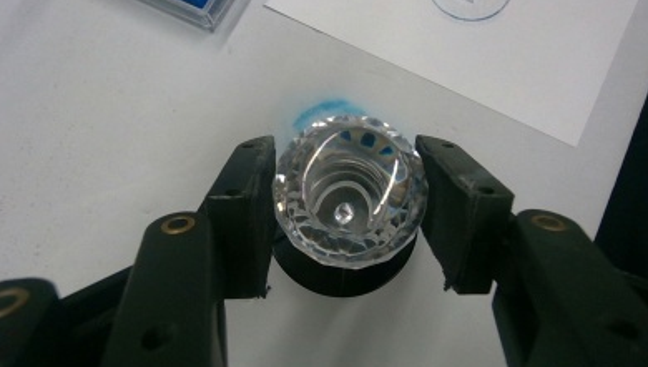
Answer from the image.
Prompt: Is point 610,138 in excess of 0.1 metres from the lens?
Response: yes

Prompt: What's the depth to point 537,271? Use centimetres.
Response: 6.4

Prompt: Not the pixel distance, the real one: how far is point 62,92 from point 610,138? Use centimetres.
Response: 24.0

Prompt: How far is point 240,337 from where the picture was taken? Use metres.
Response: 0.138

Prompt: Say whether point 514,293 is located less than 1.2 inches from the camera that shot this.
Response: no

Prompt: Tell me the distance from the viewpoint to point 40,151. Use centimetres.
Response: 15.5

